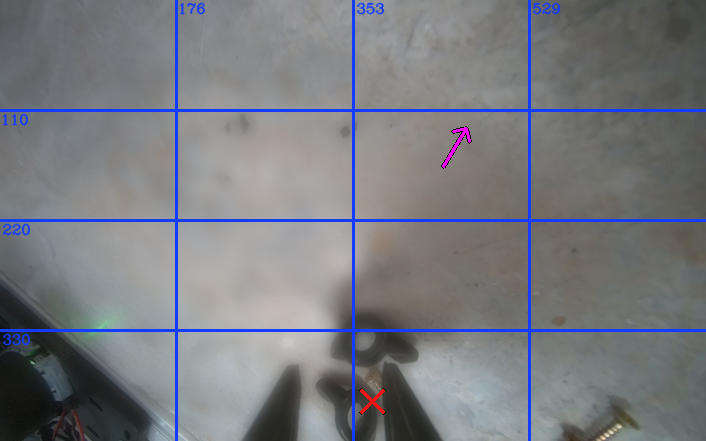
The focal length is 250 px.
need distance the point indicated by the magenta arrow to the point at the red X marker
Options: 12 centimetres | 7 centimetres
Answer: 12 centimetres
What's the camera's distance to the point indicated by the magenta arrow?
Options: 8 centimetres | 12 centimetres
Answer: 8 centimetres
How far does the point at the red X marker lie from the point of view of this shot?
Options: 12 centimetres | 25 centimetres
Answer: 12 centimetres
